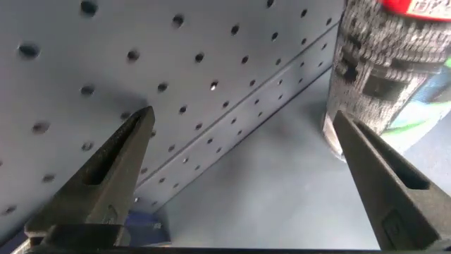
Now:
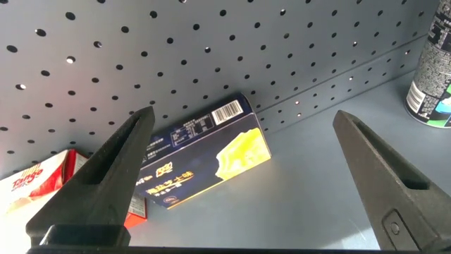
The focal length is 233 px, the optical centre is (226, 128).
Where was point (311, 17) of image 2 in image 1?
[125, 43]
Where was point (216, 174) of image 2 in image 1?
out of view
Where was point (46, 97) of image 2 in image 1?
out of view
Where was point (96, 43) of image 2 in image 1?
out of view
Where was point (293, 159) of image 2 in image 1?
[203, 241]
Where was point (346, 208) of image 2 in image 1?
out of view
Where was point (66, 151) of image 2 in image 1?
out of view
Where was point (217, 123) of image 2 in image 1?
out of view
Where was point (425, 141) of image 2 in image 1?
hidden
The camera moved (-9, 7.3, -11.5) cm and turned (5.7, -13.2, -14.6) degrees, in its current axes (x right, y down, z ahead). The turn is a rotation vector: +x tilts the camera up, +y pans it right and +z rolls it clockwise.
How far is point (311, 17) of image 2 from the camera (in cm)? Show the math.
Same point in image 1: (125, 43)
Lens distortion: small
With the camera's turn undone = (125, 43) rotated by (-5.7, 13.2, 14.6) degrees = (205, 58)
Shift in x = 205 − 311 = -106 px
Pixels from centre = 205 − 226 = -21 px
Depth = (focal length × move right − pixels from centre × move ahead) / shift = (233 × (-9) − (-21) × (-11.5)) / (-106) = (-2097 − 241.5) / (-106) = -2338.5 / (-106) = 22.1 cm
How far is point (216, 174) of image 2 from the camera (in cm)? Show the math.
Same point in image 1: out of view, so can't triangulate
Estimated depth ≈ 29.4 cm
